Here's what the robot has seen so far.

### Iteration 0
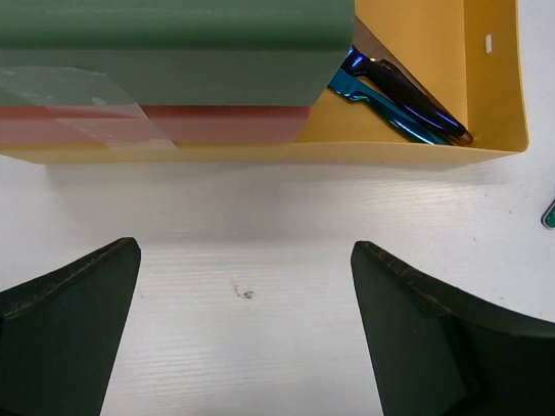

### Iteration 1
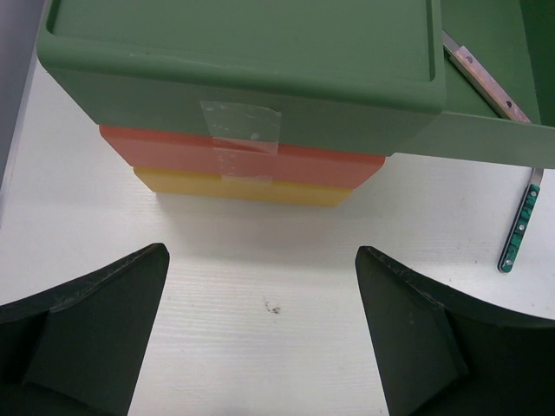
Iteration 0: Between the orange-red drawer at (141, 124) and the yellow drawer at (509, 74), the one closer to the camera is the orange-red drawer.
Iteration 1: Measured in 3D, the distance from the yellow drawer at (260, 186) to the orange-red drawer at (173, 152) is 0.09 metres.
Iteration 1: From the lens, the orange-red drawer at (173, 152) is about 0.24 metres away.
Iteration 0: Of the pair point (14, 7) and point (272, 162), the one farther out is point (272, 162).
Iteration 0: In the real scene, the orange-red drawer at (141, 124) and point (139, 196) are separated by 0.14 metres, point to point.
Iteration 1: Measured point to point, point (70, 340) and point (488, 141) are 0.24 metres apart.
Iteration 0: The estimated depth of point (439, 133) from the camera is 0.34 metres.
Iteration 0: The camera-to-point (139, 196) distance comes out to 0.32 metres.
